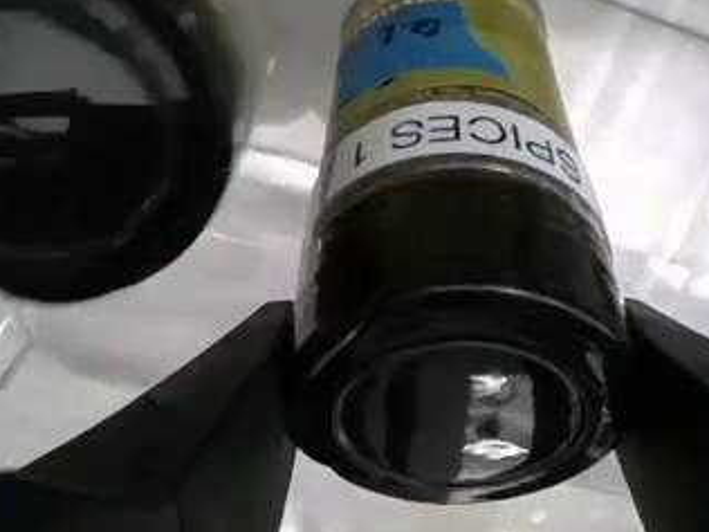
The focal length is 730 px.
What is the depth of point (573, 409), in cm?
8.5
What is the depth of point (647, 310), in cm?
9.7
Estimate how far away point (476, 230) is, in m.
0.09
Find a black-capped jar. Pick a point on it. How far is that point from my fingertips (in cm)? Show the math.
Where the fingertips would meet: pixel (450, 330), depth ≈ 10.9 cm
Black-capped jar: pixel (458, 259), depth ≈ 8.2 cm
Forward = object depth - fingertip depth = 8.2 - 10.9 = -2.7 cm
Right of the fingertips ≈ -0.2 cm
Down from the fingertips ≈ -1.3 cm
Straight-line distance = √(forward² + right² + down²) = √((-2.7)² + (-0.2)² + (-1.3)²) = 3.0 cm
